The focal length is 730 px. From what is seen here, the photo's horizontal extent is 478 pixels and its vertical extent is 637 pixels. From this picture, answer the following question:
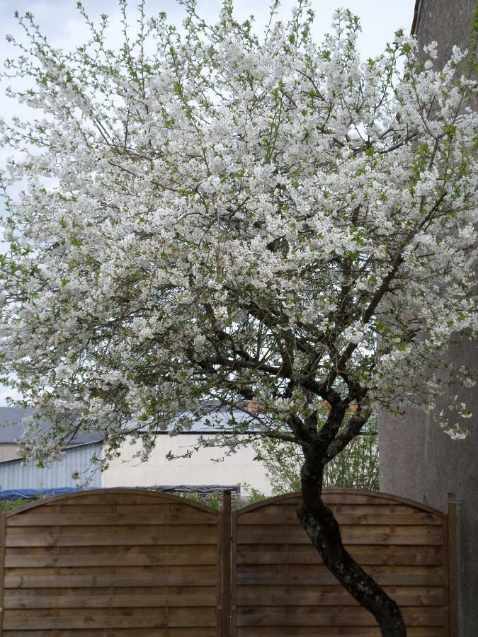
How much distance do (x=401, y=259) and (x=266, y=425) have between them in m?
1.41

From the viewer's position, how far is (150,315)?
4.46 metres

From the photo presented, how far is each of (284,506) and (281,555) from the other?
369mm

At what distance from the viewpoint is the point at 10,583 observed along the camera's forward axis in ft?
18.7

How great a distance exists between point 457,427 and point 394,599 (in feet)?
5.93

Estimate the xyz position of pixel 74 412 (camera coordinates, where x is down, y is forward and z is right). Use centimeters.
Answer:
(62, 477, -107)

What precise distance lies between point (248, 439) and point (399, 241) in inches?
66.0

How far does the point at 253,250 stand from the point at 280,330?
62 centimetres

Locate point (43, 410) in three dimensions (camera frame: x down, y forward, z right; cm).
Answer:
(63, 502, -134)

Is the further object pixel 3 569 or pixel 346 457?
pixel 346 457

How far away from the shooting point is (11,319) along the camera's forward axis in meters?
4.61

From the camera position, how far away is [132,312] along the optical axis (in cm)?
442

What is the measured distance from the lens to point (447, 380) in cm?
622

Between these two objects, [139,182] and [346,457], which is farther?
[346,457]

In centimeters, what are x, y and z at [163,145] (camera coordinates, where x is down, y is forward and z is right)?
(-111, 469, -48)

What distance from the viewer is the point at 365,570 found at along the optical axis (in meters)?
5.64

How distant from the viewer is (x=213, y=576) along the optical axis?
5664mm

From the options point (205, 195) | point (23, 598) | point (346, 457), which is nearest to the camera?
point (205, 195)

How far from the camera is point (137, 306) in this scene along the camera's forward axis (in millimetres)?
4457

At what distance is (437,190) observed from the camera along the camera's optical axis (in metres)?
4.18

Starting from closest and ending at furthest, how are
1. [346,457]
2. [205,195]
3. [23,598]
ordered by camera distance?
[205,195] < [23,598] < [346,457]

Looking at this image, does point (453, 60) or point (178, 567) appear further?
point (178, 567)

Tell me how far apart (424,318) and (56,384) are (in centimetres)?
226
